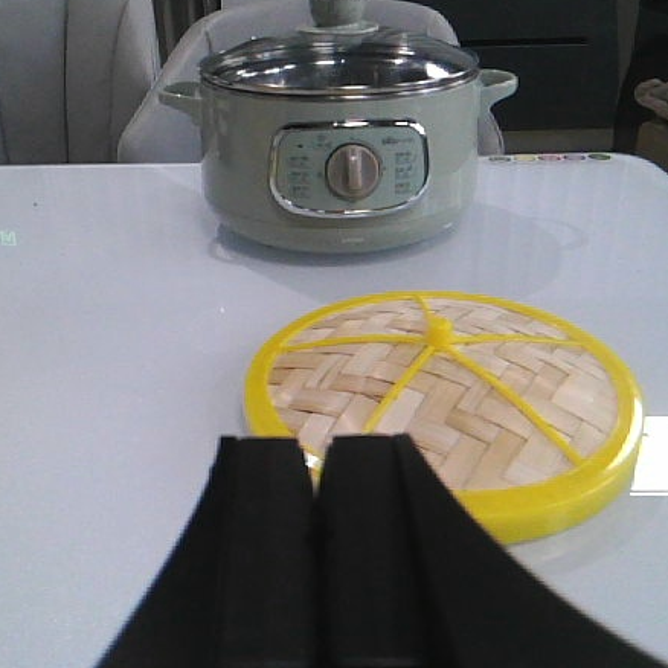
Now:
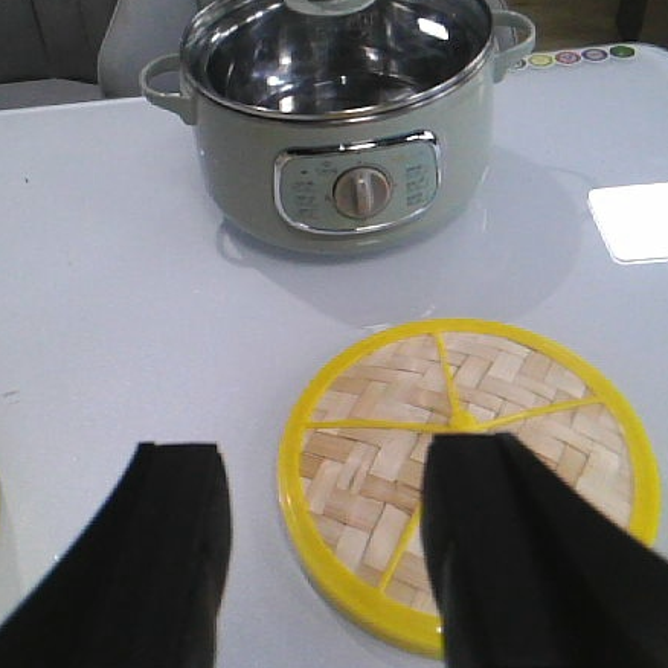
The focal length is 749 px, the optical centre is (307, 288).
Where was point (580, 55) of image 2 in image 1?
[561, 157]
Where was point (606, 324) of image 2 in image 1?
[589, 313]
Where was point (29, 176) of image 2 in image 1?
[39, 203]
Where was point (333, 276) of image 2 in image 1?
[319, 273]
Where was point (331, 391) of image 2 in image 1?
[308, 329]
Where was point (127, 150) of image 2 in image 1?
[135, 192]
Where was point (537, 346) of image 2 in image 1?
[518, 310]
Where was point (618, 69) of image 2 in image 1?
[596, 166]
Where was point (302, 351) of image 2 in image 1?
[283, 318]
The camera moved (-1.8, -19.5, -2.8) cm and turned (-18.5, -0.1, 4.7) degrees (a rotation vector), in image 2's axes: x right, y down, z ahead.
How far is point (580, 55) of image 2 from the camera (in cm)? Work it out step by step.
In image 1: (561, 157)
Lens distortion: small
Corrected for the turn = (561, 157) rotated by (18.5, 0.1, -4.7) degrees = (571, -142)
Disparity in y = -142 - 55 = -197 px
Pixels from centre = -142 - 288 = -430 px
Depth = (focal length · move down - pixels from centre · move ahead) / disparity = (749 · (-19.5) - (-430) · (-2.8)) / (-197) = (-14605.5 - 1204) / (-197) = -15809.5 / (-197) = 80.3 cm
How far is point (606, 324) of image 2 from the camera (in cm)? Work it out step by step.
In image 1: (589, 313)
Lens distortion: small
Corrected for the turn = (589, 313) rotated by (18.5, 0.1, -4.7) degrees = (595, 40)
Disparity in y = 40 - 324 = -284 px
Pixels from centre = 40 - 288 = -248 px
Depth = (focal length · move down - pixels from centre · move ahead) / disparity = (749 · (-19.5) - (-248) · (-2.8)) / (-284) = (-14605.5 - 694.4) / (-284) = -15299.9 / (-284) = 53.9 cm
